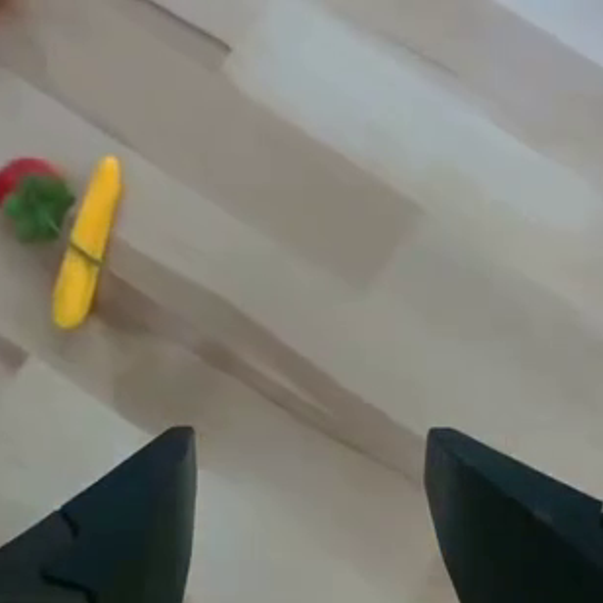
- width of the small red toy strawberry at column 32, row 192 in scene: 2.3 cm.
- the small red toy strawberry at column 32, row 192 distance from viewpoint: 23.2 cm.
